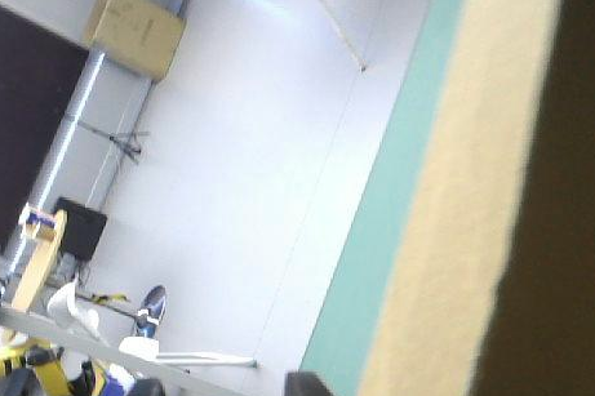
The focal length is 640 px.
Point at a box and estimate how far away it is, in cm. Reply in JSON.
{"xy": [137, 34], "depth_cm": 654.8}
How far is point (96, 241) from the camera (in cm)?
652.5
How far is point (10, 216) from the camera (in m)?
6.352
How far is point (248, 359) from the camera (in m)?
2.792
